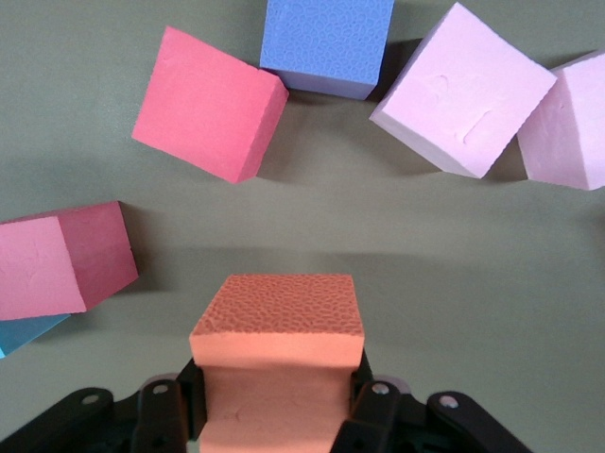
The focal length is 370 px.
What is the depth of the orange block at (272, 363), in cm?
13.3
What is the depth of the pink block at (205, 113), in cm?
18.8
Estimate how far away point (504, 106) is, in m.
0.18
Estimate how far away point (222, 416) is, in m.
0.14
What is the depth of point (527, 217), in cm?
24.9
